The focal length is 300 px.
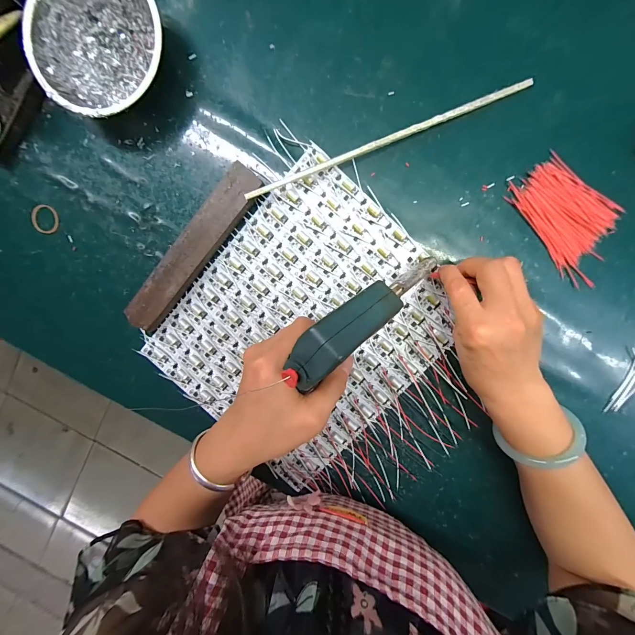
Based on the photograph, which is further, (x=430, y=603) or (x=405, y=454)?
(x=405, y=454)

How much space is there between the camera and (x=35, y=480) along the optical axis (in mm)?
1215

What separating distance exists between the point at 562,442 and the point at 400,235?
0.757 ft

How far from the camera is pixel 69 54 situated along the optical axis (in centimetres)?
28.8

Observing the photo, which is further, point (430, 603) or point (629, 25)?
point (629, 25)

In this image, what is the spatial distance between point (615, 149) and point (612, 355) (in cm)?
19.6

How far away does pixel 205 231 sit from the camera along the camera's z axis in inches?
11.93

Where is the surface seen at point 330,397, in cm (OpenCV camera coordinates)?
(0.9, 6.0, 22.2)

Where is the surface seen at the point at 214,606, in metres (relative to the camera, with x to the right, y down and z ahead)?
(-0.068, 0.191, 0.196)

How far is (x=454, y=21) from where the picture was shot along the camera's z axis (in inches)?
10.55

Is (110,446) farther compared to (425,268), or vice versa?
(110,446)

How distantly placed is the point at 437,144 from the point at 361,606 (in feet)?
1.23

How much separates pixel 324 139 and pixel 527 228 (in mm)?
217

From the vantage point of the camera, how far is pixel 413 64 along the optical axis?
277 millimetres

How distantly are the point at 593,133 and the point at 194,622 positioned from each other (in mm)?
498

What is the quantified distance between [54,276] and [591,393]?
604 millimetres

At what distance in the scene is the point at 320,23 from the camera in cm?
27.9

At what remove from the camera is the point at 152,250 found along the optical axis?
32.7 cm

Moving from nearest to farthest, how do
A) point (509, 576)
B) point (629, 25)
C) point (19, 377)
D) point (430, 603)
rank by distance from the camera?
point (430, 603)
point (629, 25)
point (509, 576)
point (19, 377)

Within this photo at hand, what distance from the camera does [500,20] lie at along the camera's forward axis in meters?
0.26

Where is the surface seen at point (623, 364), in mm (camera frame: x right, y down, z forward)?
(310, 48, 301)

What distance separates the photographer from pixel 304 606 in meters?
0.19

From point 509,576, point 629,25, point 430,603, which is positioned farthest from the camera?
point 509,576
